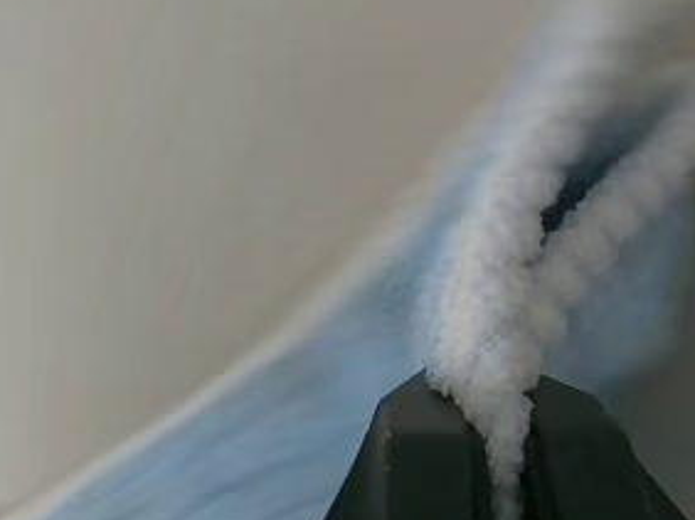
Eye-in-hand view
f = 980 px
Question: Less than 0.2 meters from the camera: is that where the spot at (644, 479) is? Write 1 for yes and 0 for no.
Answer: 1

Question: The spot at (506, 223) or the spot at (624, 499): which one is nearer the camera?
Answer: The spot at (624, 499)

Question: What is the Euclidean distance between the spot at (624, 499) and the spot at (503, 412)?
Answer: Approximately 0.013 meters

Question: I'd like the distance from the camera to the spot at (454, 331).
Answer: Approximately 0.087 meters

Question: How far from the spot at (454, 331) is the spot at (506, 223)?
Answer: Approximately 0.013 meters

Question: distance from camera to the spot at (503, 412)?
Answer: Approximately 0.079 meters

